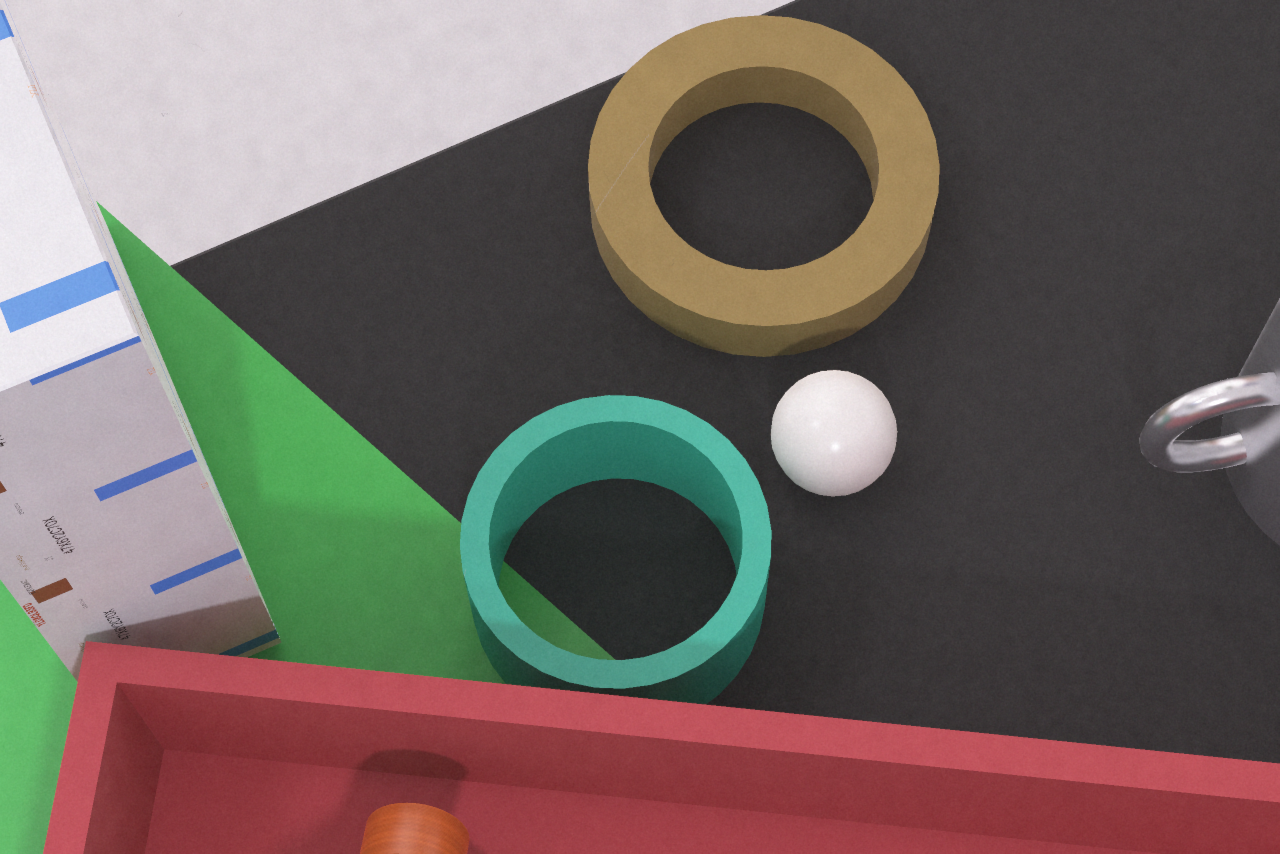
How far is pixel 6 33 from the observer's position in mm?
596

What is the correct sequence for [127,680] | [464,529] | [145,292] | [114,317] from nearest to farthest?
[114,317]
[127,680]
[464,529]
[145,292]

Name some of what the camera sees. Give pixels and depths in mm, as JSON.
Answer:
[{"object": "ball", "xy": [833, 433], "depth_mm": 765}]

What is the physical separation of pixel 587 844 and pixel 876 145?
0.248m

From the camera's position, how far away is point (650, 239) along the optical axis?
0.807 metres

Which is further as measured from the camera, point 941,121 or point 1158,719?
point 941,121

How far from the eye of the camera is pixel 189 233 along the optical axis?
1548 millimetres

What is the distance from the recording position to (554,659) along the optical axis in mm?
728

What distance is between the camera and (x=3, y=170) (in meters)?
0.582

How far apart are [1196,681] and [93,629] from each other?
1.104ft

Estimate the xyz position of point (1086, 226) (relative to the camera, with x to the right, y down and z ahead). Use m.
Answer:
(0.150, -0.067, 0.835)

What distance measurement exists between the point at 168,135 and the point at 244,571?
2.978 ft

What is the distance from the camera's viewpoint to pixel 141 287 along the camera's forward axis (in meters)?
0.828

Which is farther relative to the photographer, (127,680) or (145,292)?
(145,292)

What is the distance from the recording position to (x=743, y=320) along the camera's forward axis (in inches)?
31.34

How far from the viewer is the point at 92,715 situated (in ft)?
2.278

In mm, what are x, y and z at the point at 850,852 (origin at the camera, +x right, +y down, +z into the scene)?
(64, 129, 751)

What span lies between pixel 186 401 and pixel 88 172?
794 mm
